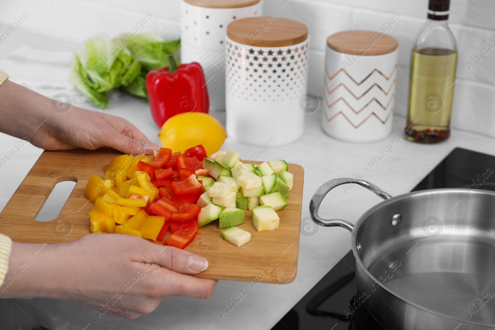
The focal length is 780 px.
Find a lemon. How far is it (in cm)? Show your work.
Location: (192, 132)
Opposite edges: (159, 132), (225, 134)
Size in the image = √((225 - 159)² + (134 - 132)²) = 66 px
Real size ≈ 8.4 cm
Distance from the camera = focal length × real size / size in the image = 780 × 8.4 / 66 = 99.3 cm
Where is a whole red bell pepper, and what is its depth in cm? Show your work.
Location: (177, 91)
Opposite edges: (149, 102), (204, 80)
Size in the image = √((204 - 149)² + (102 - 80)²) = 59 px
Real size ≈ 8.2 cm
Distance from the camera = focal length × real size / size in the image = 780 × 8.2 / 59 = 108.4 cm
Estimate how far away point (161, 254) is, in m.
0.750
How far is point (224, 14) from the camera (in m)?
1.061
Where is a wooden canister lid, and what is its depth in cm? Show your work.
Location: (267, 31)
Opposite edges: (226, 30), (307, 32)
Size in the image = √((307 - 226)² + (32 - 30)²) = 81 px
Real size ≈ 10.3 cm
Distance from the camera = focal length × real size / size in the image = 780 × 10.3 / 81 = 99.2 cm
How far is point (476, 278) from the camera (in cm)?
81.7
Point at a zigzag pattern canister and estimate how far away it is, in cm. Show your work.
Location: (359, 93)
Opposite edges: (353, 141), (366, 38)
Size in the image = √((366 - 353)² + (141 - 38)²) = 104 px
Real size ≈ 13.6 cm
Distance from the camera = focal length × real size / size in the image = 780 × 13.6 / 104 = 102.0 cm
